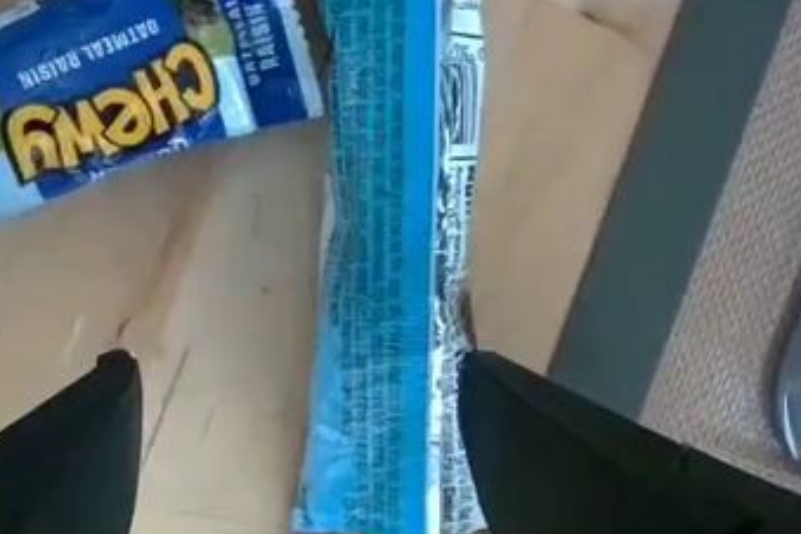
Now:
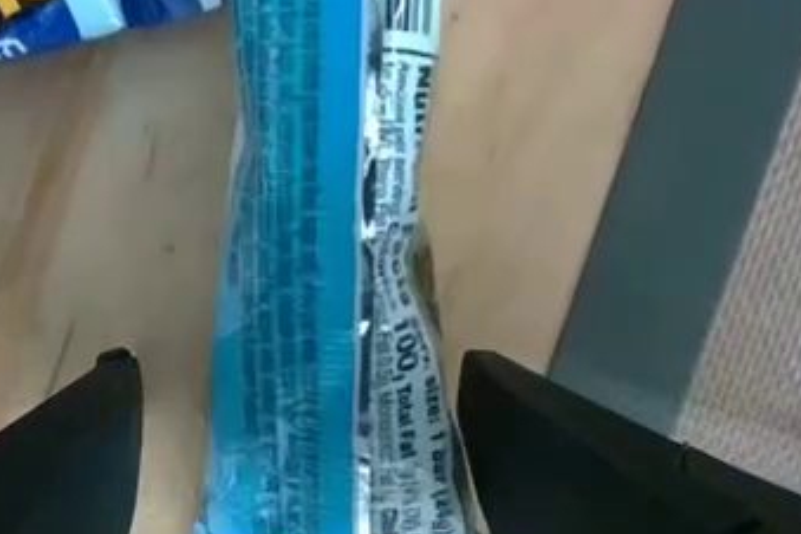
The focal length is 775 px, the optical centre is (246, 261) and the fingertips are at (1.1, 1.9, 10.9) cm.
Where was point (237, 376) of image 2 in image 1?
[336, 393]
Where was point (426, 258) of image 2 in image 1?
[467, 303]
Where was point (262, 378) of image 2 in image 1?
[357, 394]
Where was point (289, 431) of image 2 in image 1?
[377, 433]
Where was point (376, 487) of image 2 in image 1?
[442, 472]
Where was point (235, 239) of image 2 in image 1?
[335, 293]
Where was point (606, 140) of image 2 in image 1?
[587, 220]
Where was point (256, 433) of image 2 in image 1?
[350, 435]
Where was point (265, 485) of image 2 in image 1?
[357, 474]
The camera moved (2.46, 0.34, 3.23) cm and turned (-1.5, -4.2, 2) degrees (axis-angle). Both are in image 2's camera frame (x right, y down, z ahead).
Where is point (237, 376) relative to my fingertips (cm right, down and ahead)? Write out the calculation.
Match in image 1: (336, 393)
Lens distortion: small
Corrected for the turn = (336, 393) rotated by (1.5, 4.2, -2) degrees = (398, 369)
Shift in x = 398 - 237 = 161 px
Pixels from centre = 398 - 246 = 152 px
Depth = (focal length × move right - pixels from centre × move ahead) / shift = (775 × 2.46 - 152 × 3.23) / 161 = (1906.5 - 490.96) / 161 = 1415.54 / 161 = 8.8 cm
Right of the camera = (x - centre x) × depth / focal length = (237 - 246) × 8.8 / 775 = -0.1 cm
Down from the camera = (y - centre y) × depth / focal length = (376 - 261) × 8.8 / 775 = 1.3 cm
From the fingertips = (right, down, depth) - fingertips = (-0.1, 1.3, 8.8) - (1.1, 1.9, 10.9) = (-1.2, -0.6, -2.1) cm
Would the fingertips close on that exact spot? maybe
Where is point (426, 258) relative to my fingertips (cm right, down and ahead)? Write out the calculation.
Match in image 1: (467, 303)
Lens distortion: small
Corrected for the turn = (467, 303) rotated by (1.5, 4.2, -2) degrees = (531, 275)
Shift in x = 531 - 426 = 105 px
Pixels from centre = 531 - 246 = 285 px
Depth = (focal length × move right - pixels from centre × move ahead) / shift = (775 × 2.46 - 285 × 3.23) / 105 = (1906.5 - 920.55) / 105 = 985.95 / 105 = 9.4 cm
Right of the camera = (x - centre x) × depth / focal length = (426 - 246) × 9.4 / 775 = 2.2 cm
Down from the camera = (y - centre y) × depth / focal length = (258 - 261) × 9.4 / 775 = 0.0 cm
From the fingertips = (right, down, depth) - fingertips = (2.2, 0.0, 9.4) - (1.1, 1.9, 10.9) = (1.1, -1.9, -1.5) cm
Would the fingertips close on that exact spot? no
